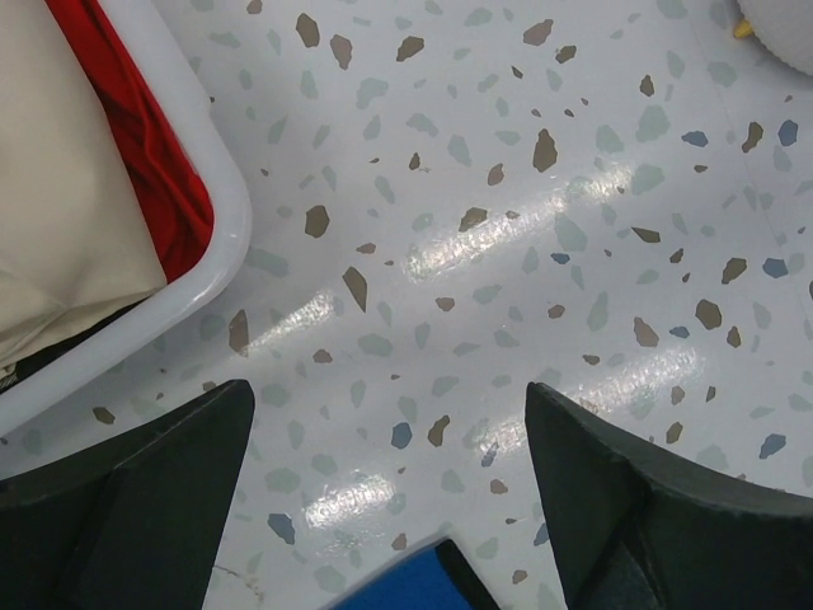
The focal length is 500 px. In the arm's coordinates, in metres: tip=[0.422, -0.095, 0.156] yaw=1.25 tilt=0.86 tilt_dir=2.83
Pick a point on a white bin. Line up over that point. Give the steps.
White bin: at (142, 31)
Going straight down, the gripper lands at: (400, 354)
Error right in the image ≈ -0.094 m
Error up in the image ≈ 0.130 m
Image right, in the arm's axes = (cos(yaw), sin(yaw)) = (cos(1.25), sin(1.25)) = (0.315, 0.949)
Image up, in the arm's axes = (-sin(yaw), cos(yaw)) = (-0.949, 0.315)
Move = error right * image right + error up * image up = -0.094 * (0.315, 0.949) + 0.130 * (-0.949, 0.315) = (-0.153, -0.048) m
Goal = tip + move = (0.422, -0.095) + (-0.153, -0.048) = (0.269, -0.143) m
Distance to move = sqrt((-0.153)^2 + (-0.048)^2) = 0.160 m
Lined up before moving (within 0.02 m)? 0.160 >= 0.02, so no
